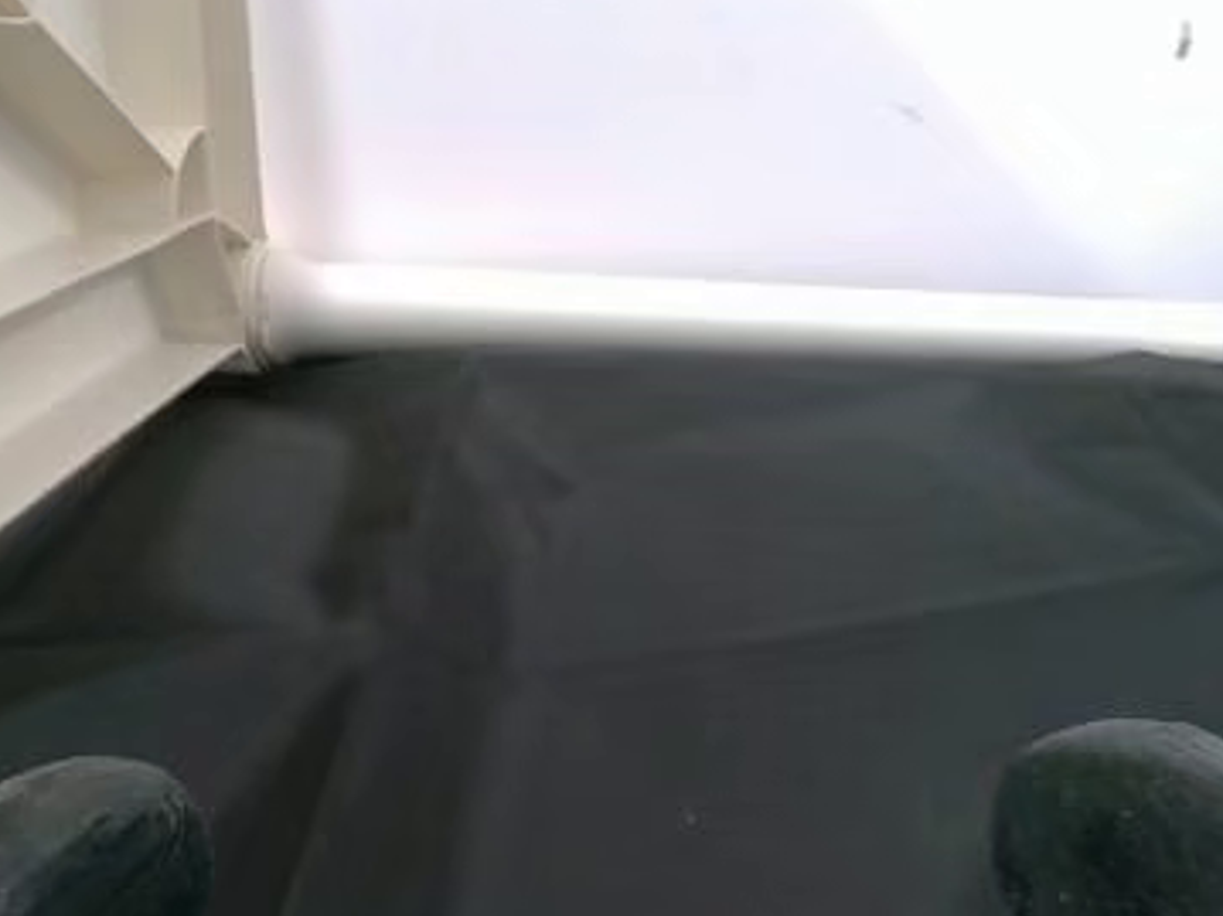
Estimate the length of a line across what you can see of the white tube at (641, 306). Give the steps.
Actual size: about 36.9 cm
Endpoints: (246, 306), (1214, 306)
Size in the image = 1214 - 246 = 968 px
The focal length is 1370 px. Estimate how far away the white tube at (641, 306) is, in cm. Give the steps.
Distance = focal length * actual size / size in the image = 1370 * 36.9 / 968 = 52.2 cm
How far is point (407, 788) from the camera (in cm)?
23.9
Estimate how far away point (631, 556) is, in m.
0.334
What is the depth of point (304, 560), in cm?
34.3
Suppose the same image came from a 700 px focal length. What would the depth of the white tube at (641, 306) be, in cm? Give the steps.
Distance = focal length * actual size / size in the image = 700 * 36.9 / 968 = 26.7 cm
